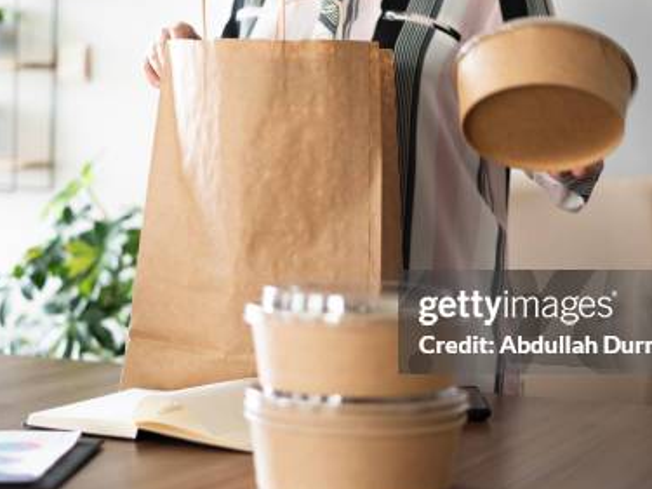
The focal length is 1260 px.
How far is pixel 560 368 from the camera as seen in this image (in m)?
2.34

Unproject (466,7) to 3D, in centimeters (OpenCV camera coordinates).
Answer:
(17, -28, 148)

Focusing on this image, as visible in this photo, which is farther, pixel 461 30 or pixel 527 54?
pixel 461 30

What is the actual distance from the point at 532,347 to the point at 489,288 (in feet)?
1.99

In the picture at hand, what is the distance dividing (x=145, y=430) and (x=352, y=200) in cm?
26

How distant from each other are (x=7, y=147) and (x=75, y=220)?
52 centimetres

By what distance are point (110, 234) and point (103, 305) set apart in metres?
0.17

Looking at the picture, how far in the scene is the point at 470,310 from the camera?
0.89m

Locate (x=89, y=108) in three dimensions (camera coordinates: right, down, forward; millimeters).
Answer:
(-633, -363, 3346)

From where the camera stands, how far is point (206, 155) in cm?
108

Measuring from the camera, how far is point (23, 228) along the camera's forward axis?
3.49 m

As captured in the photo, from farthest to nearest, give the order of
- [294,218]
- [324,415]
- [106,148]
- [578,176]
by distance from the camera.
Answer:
[106,148] > [578,176] > [294,218] > [324,415]

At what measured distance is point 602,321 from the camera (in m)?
2.15

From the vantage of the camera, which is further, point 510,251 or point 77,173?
point 77,173

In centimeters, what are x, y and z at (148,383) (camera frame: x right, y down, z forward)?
(-16, 12, 112)

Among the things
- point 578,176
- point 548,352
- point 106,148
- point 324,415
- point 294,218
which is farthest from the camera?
point 106,148

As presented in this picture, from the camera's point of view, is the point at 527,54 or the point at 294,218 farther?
the point at 294,218

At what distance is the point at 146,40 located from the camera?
3235 mm

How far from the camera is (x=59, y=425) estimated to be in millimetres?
976

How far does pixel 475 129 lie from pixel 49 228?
2.71 metres

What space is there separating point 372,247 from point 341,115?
0.38 ft

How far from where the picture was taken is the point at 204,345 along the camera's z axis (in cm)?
108

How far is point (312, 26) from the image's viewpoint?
1.52 meters
